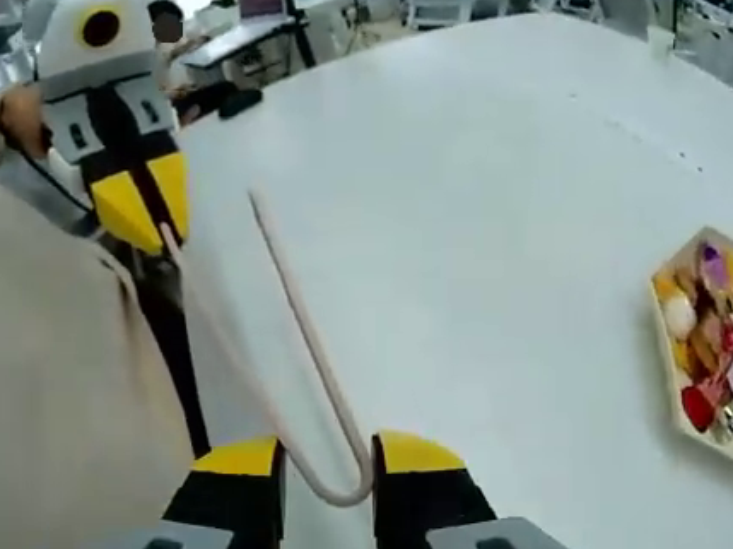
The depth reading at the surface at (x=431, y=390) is 23.0 centimeters.
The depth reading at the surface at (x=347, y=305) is 28.8 centimeters.
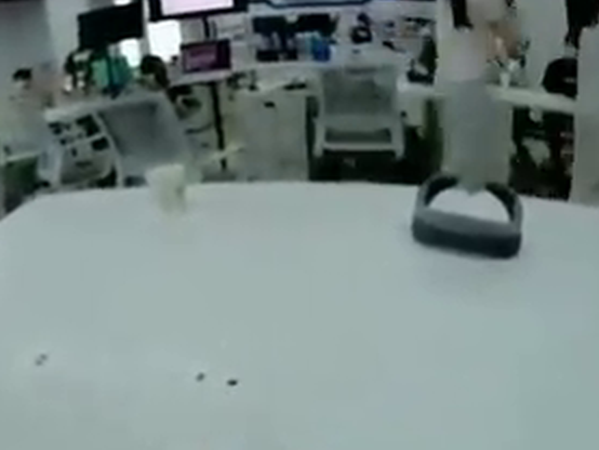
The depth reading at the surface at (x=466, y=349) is 44.9 centimeters.
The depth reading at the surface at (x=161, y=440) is 34.7 centimeters.
